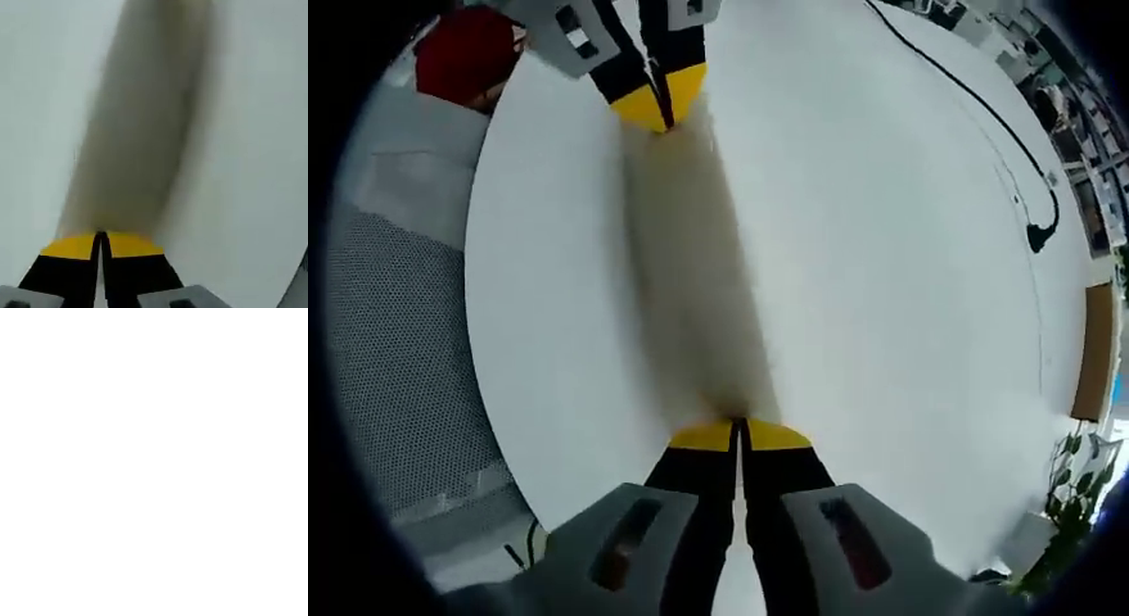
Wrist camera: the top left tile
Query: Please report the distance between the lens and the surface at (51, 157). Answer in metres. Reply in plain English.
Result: The surface at (51, 157) is at a depth of 0.14 meters.
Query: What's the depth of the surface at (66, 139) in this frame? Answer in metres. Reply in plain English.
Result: From where the picture was taken, the surface at (66, 139) is about 0.14 meters away.
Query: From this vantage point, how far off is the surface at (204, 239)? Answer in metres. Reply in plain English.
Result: The image puts the surface at (204, 239) at a depth of 0.16 meters.
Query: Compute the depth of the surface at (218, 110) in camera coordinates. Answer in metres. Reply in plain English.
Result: The camera is separated from the surface at (218, 110) by 0.16 meters.
